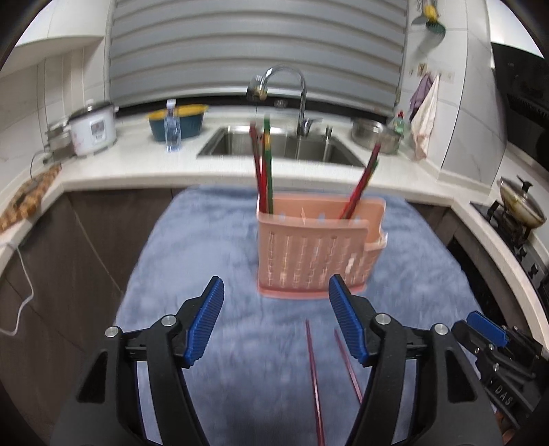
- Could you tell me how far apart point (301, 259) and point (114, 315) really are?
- Around 116cm.
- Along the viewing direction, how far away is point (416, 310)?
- Around 29cm.
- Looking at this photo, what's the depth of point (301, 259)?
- Around 27cm.
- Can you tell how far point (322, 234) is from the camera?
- Around 25cm.
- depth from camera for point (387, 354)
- Around 5cm.
